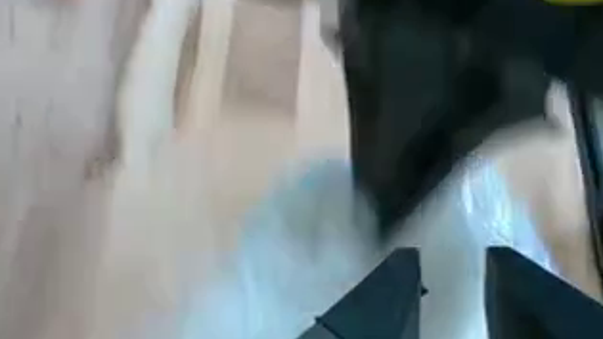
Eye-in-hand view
**Question:** How far off is point (244,269) from whoever took this picture?
[1] 60 cm
[2] 112 cm
[3] 32 cm
[4] 17 cm
**Answer:** 3

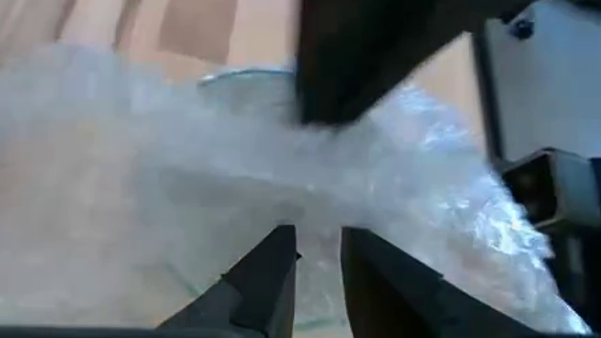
**Question:** How far off is point (173,96) from whoever took this picture?
[1] 25 cm
[2] 89 cm
[3] 47 cm
**Answer:** 1

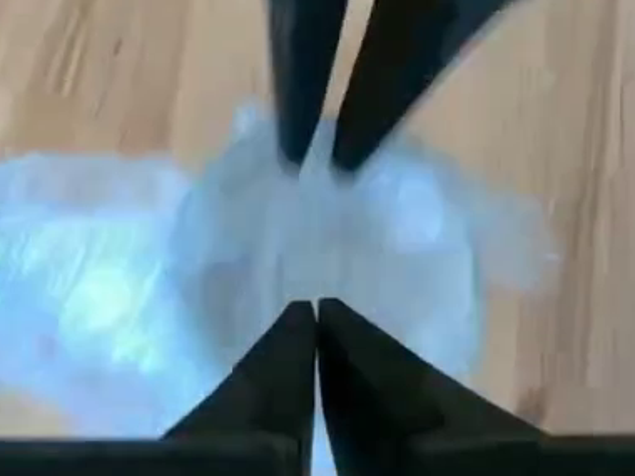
**Question:** How far off is point (2,10) from whoever took this picture?
[1] 40 cm
[2] 24 cm
[3] 14 cm
[4] 68 cm
**Answer:** 2

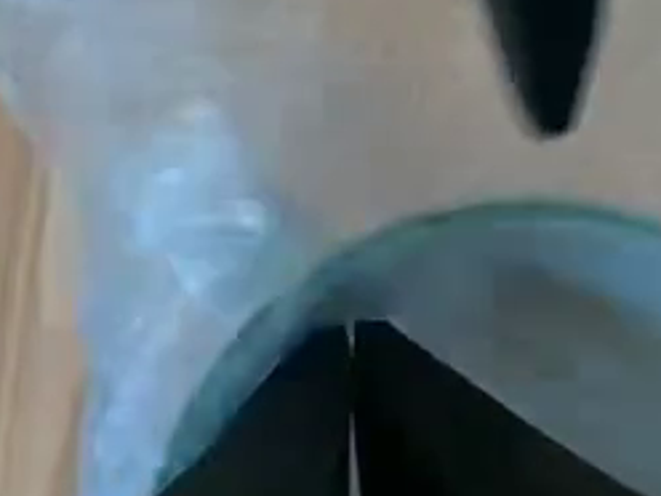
**Question:** How far off is point (377,12) from whoever took this picture?
[1] 10 cm
[2] 19 cm
**Answer:** 2

